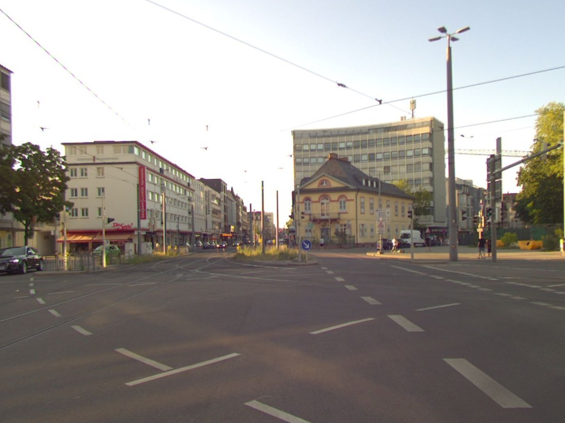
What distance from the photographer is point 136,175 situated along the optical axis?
67592mm

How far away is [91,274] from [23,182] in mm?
21352

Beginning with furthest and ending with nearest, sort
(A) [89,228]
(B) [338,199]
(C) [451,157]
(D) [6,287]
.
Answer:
(B) [338,199] → (A) [89,228] → (C) [451,157] → (D) [6,287]

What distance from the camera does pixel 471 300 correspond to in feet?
33.4

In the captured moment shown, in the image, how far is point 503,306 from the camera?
915 cm

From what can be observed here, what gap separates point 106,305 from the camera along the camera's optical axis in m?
11.1

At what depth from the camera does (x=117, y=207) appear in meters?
66.5

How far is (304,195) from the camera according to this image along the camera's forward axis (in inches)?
2913

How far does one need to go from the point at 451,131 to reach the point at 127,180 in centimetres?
4955

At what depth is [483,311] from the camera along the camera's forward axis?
8.45 m

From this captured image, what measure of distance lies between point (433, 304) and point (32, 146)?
1715 inches

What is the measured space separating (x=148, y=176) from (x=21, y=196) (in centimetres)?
3412

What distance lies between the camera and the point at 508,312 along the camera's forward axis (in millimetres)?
8322

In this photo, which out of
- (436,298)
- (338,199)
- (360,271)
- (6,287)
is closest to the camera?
(436,298)

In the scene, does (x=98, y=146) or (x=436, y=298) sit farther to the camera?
(x=98, y=146)

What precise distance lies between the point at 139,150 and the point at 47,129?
55.7m

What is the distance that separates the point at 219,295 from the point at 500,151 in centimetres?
2133

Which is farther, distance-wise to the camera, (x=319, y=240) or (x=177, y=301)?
(x=319, y=240)

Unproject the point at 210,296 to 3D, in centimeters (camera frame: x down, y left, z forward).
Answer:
(216, 188, 1206)

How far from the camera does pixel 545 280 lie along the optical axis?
14.4 m

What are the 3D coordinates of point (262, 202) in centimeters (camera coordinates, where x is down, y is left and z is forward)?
(-77, 178, 4032)

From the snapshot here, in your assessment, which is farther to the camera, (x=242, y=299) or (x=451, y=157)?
(x=451, y=157)

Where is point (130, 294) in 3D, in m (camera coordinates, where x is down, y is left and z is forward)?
(2.33, 4.39, 13.25)
